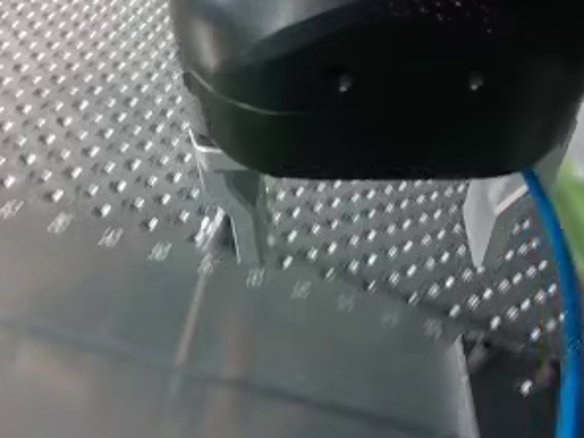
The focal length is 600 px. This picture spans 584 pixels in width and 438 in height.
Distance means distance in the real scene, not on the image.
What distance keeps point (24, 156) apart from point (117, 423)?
144 millimetres

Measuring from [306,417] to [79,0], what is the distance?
35.8 centimetres

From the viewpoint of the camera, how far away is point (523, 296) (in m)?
0.293

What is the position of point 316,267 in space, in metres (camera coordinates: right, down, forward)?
(0.011, 0.022, 0.267)

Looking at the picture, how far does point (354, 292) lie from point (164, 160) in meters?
0.117

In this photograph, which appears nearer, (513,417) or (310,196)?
(513,417)

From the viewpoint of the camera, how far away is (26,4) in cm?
40.6

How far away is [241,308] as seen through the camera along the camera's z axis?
0.233 m

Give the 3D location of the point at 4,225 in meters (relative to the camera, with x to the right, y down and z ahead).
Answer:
(-0.109, 0.003, 0.234)

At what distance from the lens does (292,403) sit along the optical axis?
203 mm

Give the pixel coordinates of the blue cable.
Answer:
(571, 302)

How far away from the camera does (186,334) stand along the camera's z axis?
0.706 ft

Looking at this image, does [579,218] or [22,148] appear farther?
[579,218]

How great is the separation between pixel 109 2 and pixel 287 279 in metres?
0.298

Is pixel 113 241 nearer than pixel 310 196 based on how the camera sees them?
Yes

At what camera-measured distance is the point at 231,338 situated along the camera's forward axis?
0.219 m

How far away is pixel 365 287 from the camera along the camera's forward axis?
0.266 metres

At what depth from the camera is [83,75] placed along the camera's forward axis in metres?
0.349
